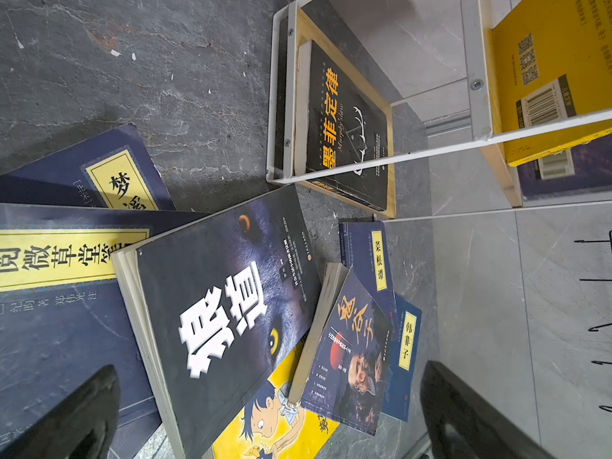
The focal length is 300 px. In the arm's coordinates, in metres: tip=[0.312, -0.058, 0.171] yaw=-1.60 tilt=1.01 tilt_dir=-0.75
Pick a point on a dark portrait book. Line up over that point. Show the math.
Dark portrait book: at (219, 284)
Where the gripper would land: (104, 336)
Gap right in the image ≈ 0.073 m
Gap up in the image ≈ 0.030 m
Image right, in the arm's axes = (cos(yaw), sin(yaw)) = (cos(-1.60), sin(-1.60)) = (-0.029, -1.000)
Image up, in the arm's axes = (-sin(yaw), cos(yaw)) = (1.000, -0.029)
Move = gap right × image right + gap up × image up = 0.073 × (-0.029, -1.000) + 0.030 × (1.000, -0.029) = (0.028, -0.074) m
Goal = tip + move = (0.312, -0.058) + (0.028, -0.074) = (0.340, -0.132) m
Distance to move = √(0.028² + (-0.074)²) = 0.079 m
Lined up already (within 0.02 m)? 0.079 ≥ 0.02, so no
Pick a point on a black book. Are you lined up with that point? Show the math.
Black book: at (340, 127)
Where the gripper would land: (104, 336)
Gap right in the image ≈ 0.235 m
Gap up in the image ≈ 0.206 m
Image right, in the arm's axes = (cos(yaw), sin(yaw)) = (cos(-1.60), sin(-1.60)) = (-0.029, -1.000)
Image up, in the arm's axes = (-sin(yaw), cos(yaw)) = (1.000, -0.029)
Move = gap right × image right + gap up × image up = 0.235 × (-0.029, -1.000) + 0.206 × (1.000, -0.029) = (0.199, -0.241) m
Goal = tip + move = (0.312, -0.058) + (0.199, -0.241) = (0.511, -0.299) m
Distance to move = √(0.199² + (-0.241)²) = 0.313 m
Lined up (within 0.02 m)? 0.313 ≥ 0.02, so no
